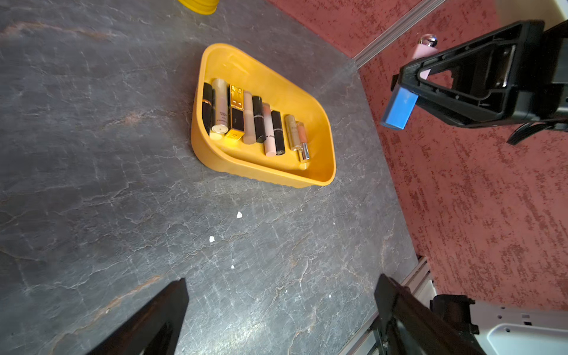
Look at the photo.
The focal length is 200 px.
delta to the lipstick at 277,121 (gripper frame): Left: 9 mm, up: 8 mm, forward: 302 mm
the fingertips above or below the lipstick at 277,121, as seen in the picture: Below
